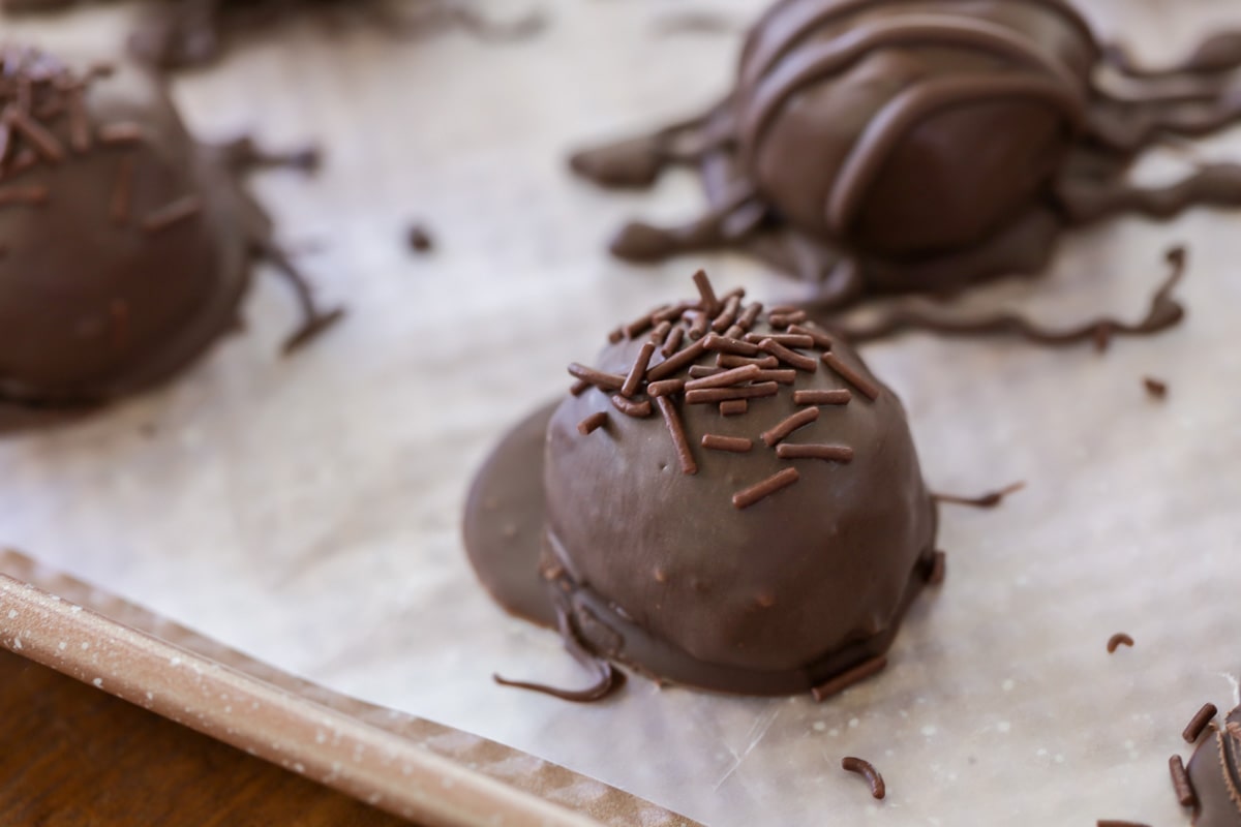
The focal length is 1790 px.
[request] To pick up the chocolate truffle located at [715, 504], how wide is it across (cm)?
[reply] roughly 3.5 cm
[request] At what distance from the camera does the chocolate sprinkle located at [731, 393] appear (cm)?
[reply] roughly 15.5 cm
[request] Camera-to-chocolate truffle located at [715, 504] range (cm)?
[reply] roughly 15.4 cm
